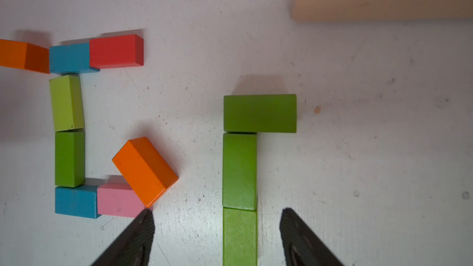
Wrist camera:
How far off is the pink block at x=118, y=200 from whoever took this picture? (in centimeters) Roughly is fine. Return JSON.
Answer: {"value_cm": 20}
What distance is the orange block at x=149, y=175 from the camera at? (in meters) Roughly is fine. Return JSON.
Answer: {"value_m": 0.18}
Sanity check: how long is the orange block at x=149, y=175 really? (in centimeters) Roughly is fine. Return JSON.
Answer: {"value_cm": 6}
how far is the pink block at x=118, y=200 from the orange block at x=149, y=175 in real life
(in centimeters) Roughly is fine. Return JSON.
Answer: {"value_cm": 6}
